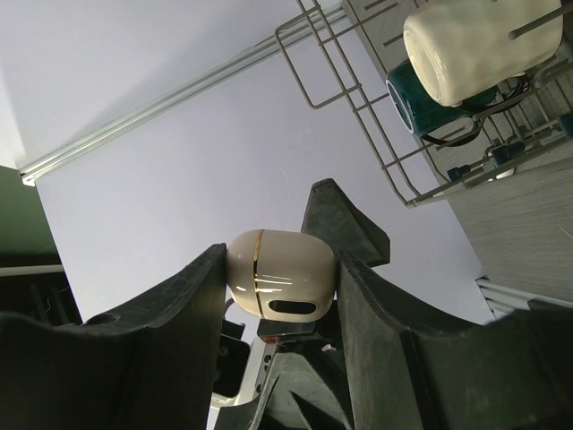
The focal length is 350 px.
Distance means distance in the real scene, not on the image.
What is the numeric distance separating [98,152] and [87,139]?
0.043 meters

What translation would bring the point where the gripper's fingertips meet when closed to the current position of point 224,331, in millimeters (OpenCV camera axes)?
(-47, 72, 123)

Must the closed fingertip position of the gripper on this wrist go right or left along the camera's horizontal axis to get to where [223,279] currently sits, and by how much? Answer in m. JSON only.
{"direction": "left", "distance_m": 0.022}

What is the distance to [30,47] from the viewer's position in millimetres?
606

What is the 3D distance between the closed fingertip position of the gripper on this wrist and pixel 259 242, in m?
0.019

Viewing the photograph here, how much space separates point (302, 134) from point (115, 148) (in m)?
0.497

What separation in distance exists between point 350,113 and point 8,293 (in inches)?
91.05

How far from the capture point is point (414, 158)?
831mm

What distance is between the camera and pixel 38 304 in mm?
2202

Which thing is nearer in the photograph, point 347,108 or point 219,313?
point 219,313

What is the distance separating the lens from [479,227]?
0.652 meters

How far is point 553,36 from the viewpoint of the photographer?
249 millimetres

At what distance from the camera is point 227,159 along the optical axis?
2.904 feet

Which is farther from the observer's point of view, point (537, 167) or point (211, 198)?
point (211, 198)

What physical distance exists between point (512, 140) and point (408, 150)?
0.469 metres

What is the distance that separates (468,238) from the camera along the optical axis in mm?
724

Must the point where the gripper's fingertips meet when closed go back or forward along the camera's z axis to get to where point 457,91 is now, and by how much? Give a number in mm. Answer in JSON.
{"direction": "forward", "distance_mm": 126}

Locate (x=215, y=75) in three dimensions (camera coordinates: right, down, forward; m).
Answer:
(-0.184, -0.351, 0.883)

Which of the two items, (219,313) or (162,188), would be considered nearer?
(219,313)

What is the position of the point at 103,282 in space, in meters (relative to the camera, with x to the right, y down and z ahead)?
(-0.478, 0.176, 0.901)

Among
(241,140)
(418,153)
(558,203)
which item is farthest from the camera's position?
(241,140)

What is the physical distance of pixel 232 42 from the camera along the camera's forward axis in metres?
0.823

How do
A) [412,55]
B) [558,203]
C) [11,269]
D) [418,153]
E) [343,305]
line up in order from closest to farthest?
[343,305] < [412,55] < [558,203] < [418,153] < [11,269]

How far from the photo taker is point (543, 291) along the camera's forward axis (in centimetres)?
53.5

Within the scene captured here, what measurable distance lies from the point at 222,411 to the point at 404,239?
2.256 feet

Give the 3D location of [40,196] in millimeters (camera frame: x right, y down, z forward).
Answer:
(-671, -49, 942)

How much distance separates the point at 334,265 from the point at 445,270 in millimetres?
761
